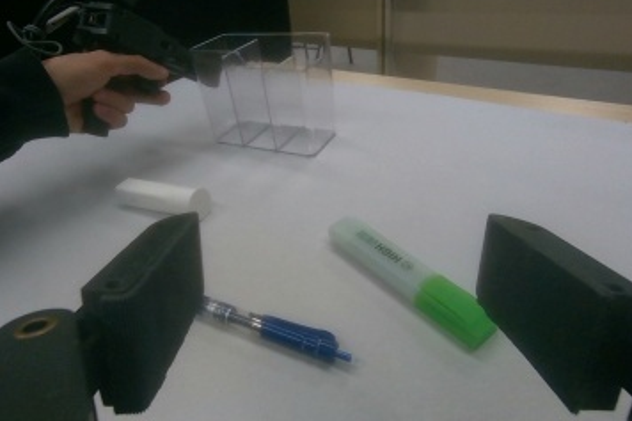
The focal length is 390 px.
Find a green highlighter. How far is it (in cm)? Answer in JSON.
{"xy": [437, 297], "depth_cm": 20.9}
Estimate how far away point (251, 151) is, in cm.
40.4
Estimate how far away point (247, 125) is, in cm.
39.4
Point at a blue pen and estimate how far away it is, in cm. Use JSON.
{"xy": [311, 341], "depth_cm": 20.0}
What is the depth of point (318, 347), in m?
0.197
